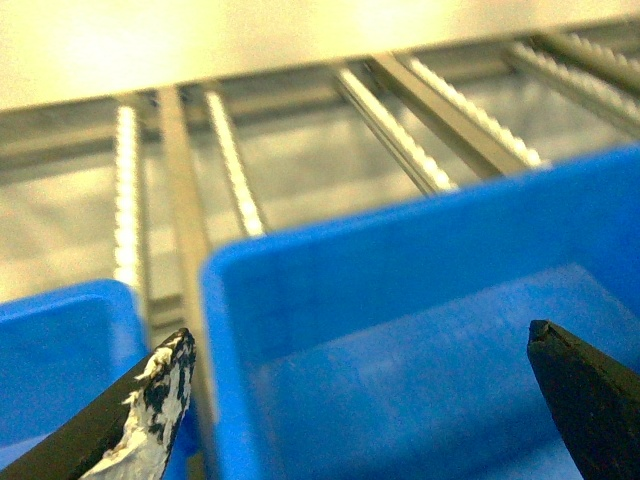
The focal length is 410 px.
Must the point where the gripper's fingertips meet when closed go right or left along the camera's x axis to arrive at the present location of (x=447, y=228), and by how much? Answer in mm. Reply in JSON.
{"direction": "right", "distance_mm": 89}

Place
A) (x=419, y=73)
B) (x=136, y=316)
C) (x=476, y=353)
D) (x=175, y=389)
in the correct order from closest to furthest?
(x=175, y=389)
(x=136, y=316)
(x=476, y=353)
(x=419, y=73)

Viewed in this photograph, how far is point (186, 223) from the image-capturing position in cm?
51.5

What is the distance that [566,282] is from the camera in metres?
0.457

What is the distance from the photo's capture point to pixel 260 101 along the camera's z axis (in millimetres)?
851

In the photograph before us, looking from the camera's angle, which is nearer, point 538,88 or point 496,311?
point 496,311

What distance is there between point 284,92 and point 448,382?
705mm

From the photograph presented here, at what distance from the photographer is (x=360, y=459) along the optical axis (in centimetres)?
34.1

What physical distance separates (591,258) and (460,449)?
0.885 ft

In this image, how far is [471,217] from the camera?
33.4 centimetres

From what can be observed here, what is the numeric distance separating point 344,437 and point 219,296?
18.7 centimetres

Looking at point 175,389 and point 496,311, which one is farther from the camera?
point 496,311

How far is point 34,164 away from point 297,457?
2.480 feet

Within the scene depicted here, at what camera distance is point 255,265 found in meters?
0.285

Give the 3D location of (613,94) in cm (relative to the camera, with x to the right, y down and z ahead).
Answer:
(58.4, -32.6, 82.2)

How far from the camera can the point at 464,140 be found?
666mm

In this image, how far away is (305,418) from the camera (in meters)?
0.358

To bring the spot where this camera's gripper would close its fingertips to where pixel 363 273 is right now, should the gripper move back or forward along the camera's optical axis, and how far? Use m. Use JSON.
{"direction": "forward", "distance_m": 0.237}

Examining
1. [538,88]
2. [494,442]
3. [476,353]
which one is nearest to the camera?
[494,442]

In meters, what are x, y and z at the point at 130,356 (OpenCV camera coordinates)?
(-0.109, 0.057, 0.221)

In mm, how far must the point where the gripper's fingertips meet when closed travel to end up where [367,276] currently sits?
243

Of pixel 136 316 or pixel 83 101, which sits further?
pixel 83 101

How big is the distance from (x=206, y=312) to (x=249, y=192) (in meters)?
0.403

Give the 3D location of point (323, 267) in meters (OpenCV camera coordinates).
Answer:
(-0.004, 0.012, 0.314)

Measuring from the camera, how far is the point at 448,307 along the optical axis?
430 mm

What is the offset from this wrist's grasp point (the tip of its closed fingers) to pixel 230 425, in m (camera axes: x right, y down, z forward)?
(-0.057, 0.062, 0.097)

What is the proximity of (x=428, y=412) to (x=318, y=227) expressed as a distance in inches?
8.16
